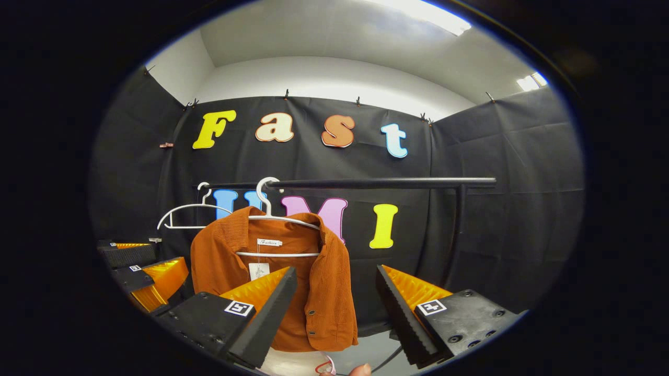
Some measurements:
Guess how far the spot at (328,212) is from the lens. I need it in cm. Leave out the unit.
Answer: 88
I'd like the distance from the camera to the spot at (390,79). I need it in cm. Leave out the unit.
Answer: 147
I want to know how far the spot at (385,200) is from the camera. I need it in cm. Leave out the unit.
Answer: 97
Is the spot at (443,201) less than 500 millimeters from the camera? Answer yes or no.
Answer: No
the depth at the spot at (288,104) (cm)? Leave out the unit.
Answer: 93
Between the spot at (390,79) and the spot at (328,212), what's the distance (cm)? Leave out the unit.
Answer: 187
